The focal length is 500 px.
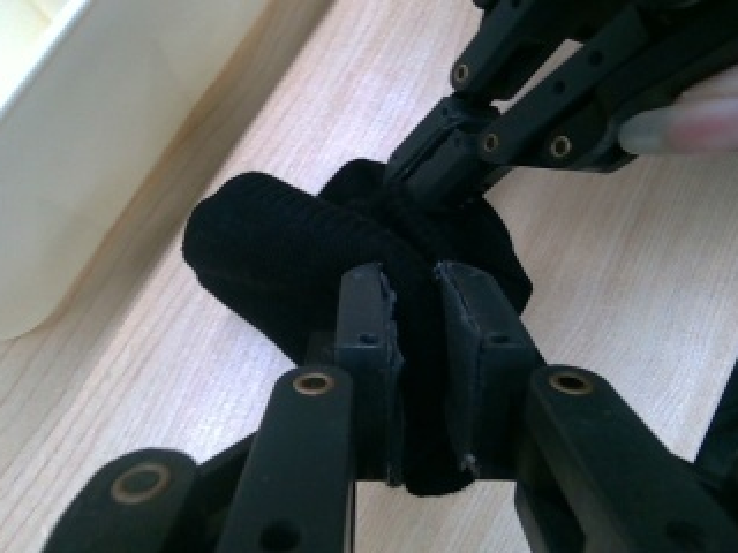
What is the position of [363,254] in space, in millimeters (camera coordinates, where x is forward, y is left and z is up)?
(96, 1, 4)

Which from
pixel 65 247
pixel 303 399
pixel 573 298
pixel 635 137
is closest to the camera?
pixel 303 399

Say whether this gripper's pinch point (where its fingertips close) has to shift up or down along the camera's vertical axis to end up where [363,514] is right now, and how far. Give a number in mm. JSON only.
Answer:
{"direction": "down", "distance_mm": 73}

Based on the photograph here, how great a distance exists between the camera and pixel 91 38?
12.5 cm

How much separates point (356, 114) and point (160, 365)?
0.12 meters

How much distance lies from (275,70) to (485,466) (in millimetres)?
178

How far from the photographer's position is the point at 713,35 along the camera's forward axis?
0.09 meters

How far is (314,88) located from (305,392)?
16.3cm

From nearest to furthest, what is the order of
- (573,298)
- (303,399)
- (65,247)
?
(303,399) < (65,247) < (573,298)

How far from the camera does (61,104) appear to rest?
128 millimetres

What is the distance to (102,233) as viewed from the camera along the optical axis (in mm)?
180

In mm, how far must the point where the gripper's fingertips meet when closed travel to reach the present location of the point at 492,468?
44

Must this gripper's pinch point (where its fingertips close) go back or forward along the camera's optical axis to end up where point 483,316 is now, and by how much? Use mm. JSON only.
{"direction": "back", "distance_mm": 38}

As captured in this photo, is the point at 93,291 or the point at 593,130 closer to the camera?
the point at 593,130

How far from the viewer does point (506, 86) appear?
0.15 meters

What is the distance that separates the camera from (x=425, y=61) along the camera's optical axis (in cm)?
20.4

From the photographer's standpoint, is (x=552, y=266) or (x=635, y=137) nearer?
(x=635, y=137)

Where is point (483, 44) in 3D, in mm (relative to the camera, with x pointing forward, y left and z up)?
(139, -32, 65)

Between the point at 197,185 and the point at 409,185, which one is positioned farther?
the point at 197,185

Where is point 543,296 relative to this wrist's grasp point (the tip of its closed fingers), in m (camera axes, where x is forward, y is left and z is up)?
(0.072, -0.056, 0.000)

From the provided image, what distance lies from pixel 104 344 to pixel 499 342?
0.518 feet

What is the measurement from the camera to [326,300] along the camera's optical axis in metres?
0.10

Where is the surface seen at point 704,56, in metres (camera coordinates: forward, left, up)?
(0.092, -0.061, 0.040)

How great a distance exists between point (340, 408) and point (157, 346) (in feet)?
0.45

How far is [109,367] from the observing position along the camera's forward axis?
0.583 ft

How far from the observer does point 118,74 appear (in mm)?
143

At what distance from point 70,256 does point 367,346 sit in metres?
0.14
